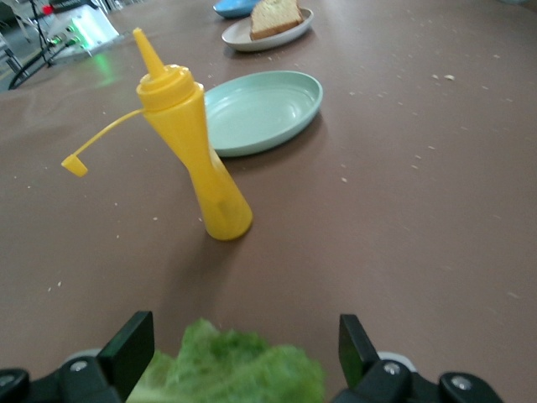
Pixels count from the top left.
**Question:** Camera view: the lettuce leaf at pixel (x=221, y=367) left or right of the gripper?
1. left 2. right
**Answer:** 1.

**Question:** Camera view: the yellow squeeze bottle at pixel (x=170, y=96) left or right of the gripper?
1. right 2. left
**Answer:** 2.

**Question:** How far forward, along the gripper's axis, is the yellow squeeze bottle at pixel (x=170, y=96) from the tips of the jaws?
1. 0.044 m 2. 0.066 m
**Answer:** 2.

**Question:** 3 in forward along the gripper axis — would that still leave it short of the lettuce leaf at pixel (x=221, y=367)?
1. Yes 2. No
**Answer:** 2.

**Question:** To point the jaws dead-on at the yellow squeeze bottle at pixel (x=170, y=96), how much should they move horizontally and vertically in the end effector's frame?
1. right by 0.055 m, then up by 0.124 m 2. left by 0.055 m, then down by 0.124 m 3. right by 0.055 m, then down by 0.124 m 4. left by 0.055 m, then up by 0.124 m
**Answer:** 4.

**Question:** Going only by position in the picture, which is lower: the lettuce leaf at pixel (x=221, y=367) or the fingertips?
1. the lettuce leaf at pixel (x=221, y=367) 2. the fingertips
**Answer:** 1.

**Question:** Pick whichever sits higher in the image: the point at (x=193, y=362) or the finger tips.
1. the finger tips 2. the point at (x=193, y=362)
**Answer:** 1.

